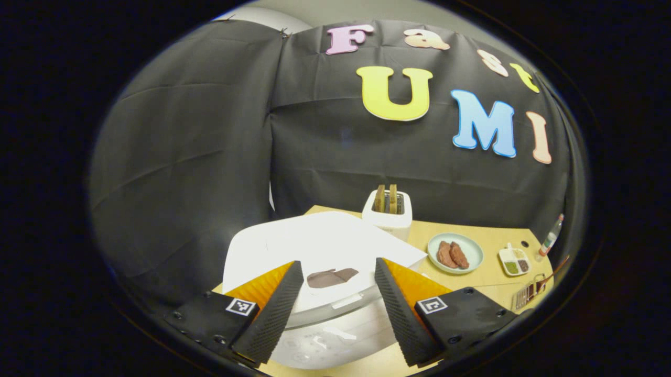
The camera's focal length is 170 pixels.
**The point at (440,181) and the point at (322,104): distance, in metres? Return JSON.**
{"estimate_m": 0.701}

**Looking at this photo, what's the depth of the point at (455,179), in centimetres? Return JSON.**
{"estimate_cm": 60.7}

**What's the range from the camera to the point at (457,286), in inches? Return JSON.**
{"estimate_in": 10.6}

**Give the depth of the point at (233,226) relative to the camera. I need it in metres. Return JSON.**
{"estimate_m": 0.779}

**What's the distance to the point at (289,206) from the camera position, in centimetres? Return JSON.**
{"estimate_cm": 100.5}

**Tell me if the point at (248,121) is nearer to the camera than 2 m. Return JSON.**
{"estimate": true}

